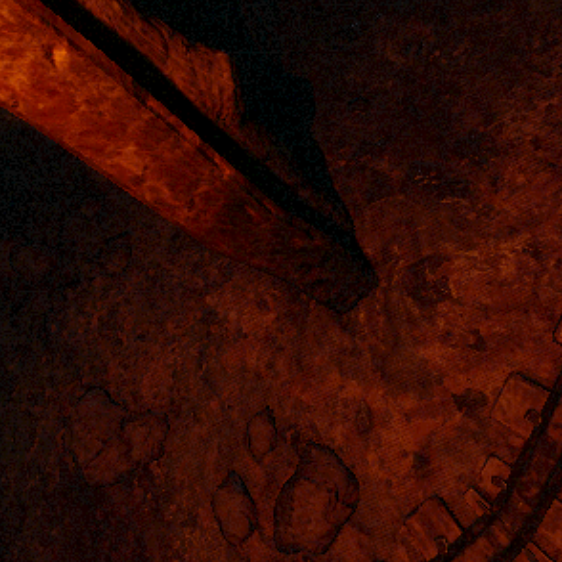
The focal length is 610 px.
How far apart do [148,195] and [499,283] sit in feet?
5.59

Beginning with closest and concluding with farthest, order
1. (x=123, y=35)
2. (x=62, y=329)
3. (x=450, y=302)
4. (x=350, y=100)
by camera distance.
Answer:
(x=123, y=35) → (x=450, y=302) → (x=350, y=100) → (x=62, y=329)

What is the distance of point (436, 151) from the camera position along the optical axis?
298cm

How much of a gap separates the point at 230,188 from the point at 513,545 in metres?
1.66

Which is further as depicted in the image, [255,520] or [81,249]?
[81,249]

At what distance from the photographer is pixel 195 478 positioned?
305 centimetres

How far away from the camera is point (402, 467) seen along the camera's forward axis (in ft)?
8.90

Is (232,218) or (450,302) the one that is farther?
(450,302)

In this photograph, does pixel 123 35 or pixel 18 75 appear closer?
pixel 18 75

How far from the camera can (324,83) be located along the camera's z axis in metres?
3.38

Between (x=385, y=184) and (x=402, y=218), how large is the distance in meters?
0.22

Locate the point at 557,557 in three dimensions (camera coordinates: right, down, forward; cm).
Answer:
(97, 93, 239)

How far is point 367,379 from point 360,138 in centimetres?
120

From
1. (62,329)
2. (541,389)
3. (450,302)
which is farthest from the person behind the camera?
(62,329)

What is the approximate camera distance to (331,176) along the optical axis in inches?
121

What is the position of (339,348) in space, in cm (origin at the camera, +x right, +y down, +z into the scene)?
(27, 28, 294)

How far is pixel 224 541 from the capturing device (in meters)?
2.96

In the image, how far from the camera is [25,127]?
3801 millimetres

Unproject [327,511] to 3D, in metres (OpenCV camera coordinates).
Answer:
(0.19, 0.90, 2.72)

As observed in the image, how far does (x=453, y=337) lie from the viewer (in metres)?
2.71

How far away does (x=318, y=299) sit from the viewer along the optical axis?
2639 mm

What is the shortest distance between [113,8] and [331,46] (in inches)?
91.6

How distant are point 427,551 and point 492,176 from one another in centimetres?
156
